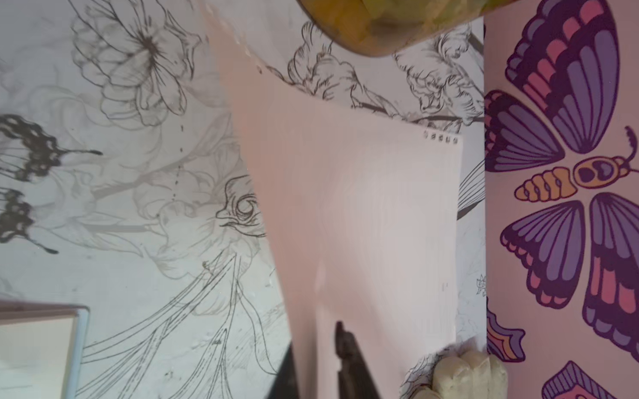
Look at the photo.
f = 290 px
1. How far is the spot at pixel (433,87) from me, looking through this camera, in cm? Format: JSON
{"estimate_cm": 24.9}
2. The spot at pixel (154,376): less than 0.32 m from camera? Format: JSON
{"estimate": true}
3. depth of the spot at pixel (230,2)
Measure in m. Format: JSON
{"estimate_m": 0.163}
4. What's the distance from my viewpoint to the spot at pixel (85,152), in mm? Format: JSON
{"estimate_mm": 136}
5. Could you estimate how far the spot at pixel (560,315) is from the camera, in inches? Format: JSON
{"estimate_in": 11.2}
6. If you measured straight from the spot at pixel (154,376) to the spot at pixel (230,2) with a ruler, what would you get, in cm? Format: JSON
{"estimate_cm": 19.6}
